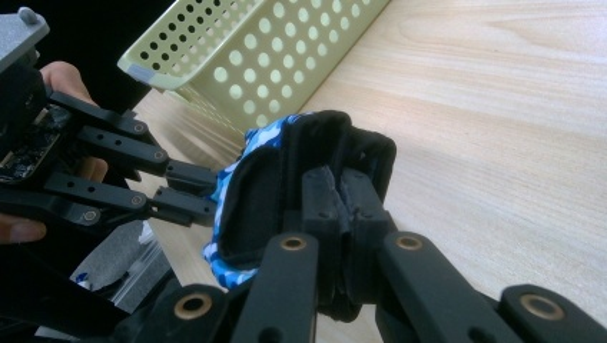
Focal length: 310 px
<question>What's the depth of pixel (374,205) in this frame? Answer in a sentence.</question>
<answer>The z-distance from the camera to pixel (374,205) is 80 millimetres.</answer>
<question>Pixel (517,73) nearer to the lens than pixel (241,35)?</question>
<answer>yes</answer>
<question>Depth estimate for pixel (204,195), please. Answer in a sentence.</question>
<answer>The scene depth at pixel (204,195) is 185 millimetres.</answer>
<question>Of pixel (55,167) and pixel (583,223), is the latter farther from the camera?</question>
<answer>no</answer>
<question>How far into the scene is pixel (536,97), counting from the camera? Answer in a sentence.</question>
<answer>The distance from the camera to pixel (536,97) is 156 millimetres.</answer>
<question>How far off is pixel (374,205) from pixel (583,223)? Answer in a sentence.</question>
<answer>The straight-line distance between pixel (583,223) and pixel (374,205) is 98 millimetres.</answer>
